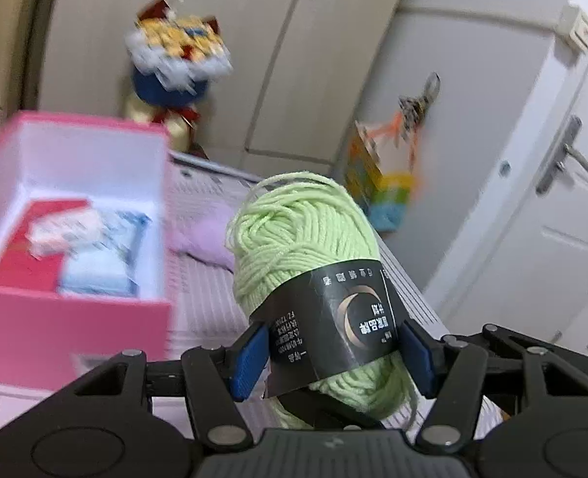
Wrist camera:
I need to know which is nearer the camera, the spot at x=150, y=2 or the spot at x=326, y=321.
The spot at x=326, y=321.

I need to know which is nearer the camera, the spot at x=66, y=192 or the spot at x=185, y=98.
The spot at x=66, y=192.

I need to know which is nearer the camera, the spot at x=87, y=368 or the spot at x=396, y=39.
The spot at x=87, y=368.

I'd like the distance from the camera to the spot at x=230, y=91. (Unit: cm)
106.2 cm.

